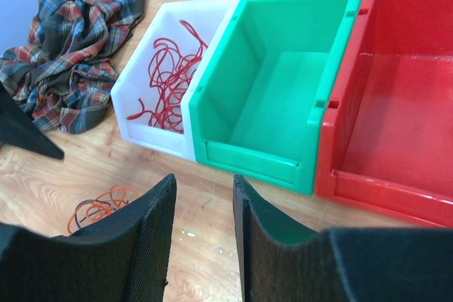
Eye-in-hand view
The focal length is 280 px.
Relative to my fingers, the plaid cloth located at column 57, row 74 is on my left.
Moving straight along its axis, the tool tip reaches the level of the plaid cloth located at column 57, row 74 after 0.30 m.
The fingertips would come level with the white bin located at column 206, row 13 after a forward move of 0.25 m.
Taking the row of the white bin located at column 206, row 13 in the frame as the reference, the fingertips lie below it.
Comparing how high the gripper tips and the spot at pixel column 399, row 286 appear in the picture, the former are higher.
